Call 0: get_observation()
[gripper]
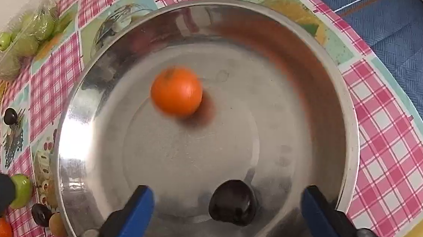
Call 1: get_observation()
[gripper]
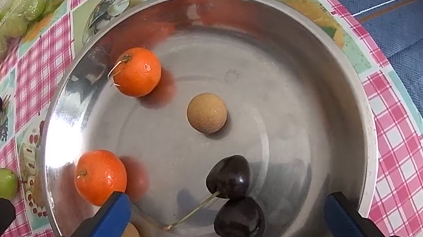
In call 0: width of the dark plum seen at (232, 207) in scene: 1 inch.
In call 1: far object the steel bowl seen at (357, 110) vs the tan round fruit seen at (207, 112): The tan round fruit.
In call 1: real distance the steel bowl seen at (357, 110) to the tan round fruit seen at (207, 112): 3 inches.
